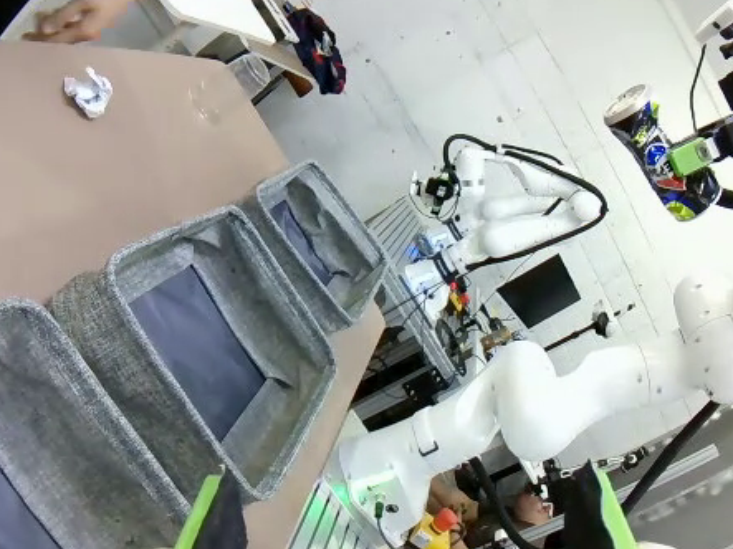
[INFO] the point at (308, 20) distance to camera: 2.54 m.
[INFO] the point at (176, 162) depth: 0.74 m.
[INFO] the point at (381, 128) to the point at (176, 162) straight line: 2.98 m.
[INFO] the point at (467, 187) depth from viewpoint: 2.04 m.
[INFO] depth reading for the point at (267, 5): 2.22 m.
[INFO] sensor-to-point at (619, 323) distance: 3.52 m.
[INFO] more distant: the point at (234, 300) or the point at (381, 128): The point at (381, 128).
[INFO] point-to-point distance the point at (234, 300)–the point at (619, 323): 3.35 m.
